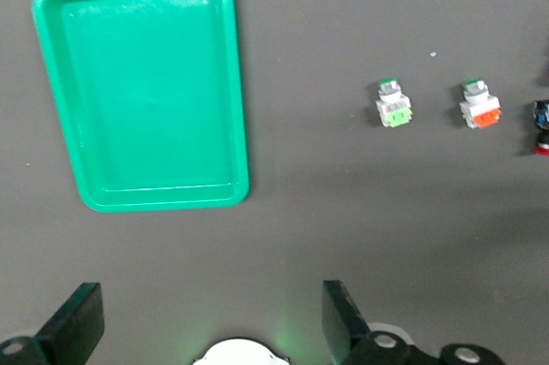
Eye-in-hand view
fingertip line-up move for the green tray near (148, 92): 11.9 cm left; 13.0 cm up.
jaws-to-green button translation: 22.2 cm right; 10.8 cm up; 36.0 cm forward.
